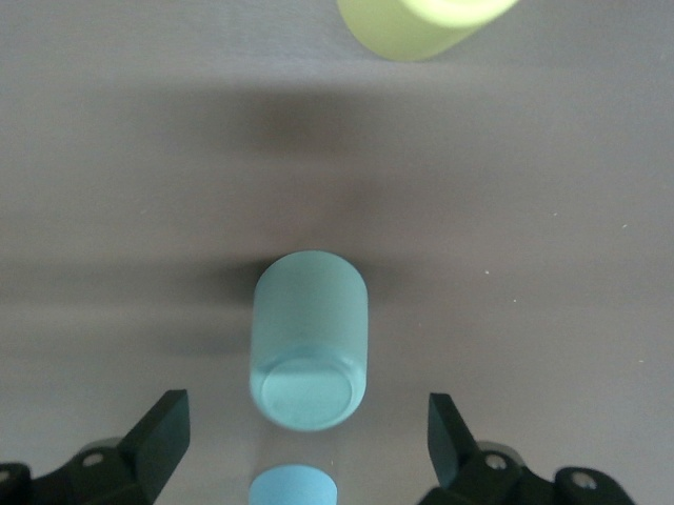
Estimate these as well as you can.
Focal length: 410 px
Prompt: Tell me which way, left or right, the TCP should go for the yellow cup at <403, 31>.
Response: Right, that's it.

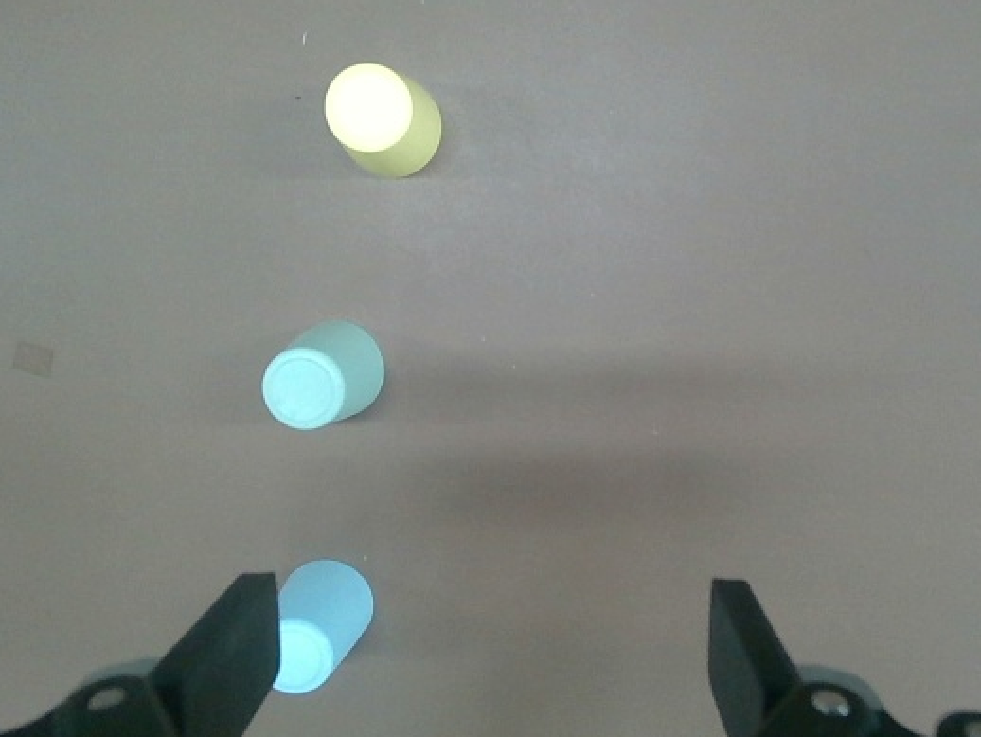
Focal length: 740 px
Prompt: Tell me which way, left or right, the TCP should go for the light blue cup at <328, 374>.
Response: Left, that's it.

